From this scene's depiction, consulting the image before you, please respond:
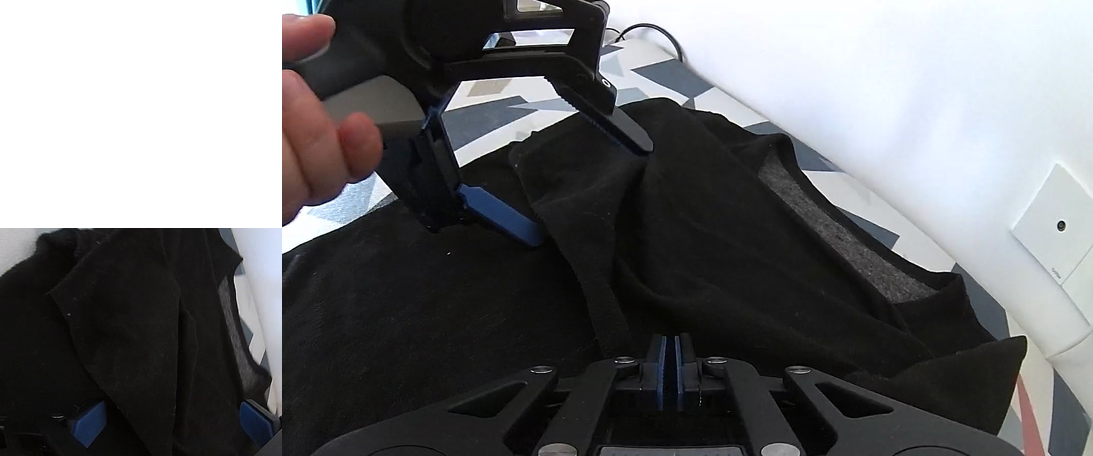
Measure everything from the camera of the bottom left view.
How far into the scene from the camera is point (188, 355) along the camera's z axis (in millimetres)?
198

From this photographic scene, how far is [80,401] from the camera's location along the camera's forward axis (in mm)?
135

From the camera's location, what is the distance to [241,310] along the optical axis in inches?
13.49

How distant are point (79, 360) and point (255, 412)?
98 mm

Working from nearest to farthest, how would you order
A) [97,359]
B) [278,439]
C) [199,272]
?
[278,439]
[97,359]
[199,272]

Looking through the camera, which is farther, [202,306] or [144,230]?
[202,306]

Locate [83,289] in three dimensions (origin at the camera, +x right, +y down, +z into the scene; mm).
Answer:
(-31, -28, 132)

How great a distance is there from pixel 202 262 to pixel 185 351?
0.306 ft

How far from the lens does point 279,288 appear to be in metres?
0.36

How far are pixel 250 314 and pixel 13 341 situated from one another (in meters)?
0.36

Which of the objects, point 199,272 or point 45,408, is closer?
point 45,408

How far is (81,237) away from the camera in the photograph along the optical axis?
0.13 meters

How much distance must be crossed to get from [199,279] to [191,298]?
2.3cm

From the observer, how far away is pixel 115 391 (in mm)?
145

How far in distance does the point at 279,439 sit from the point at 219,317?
0.20 meters

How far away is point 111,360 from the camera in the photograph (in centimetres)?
14.6

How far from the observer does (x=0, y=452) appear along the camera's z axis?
0.219 ft

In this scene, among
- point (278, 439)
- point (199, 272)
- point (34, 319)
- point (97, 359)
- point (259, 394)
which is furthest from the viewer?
point (259, 394)

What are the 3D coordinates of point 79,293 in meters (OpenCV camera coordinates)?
(-0.033, -0.026, 0.131)

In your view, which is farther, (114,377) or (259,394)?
(259,394)

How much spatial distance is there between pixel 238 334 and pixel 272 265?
0.13 m

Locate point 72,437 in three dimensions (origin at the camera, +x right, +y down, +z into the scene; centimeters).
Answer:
(-2.5, 3.4, 8.5)

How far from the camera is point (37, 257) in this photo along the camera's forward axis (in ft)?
0.40
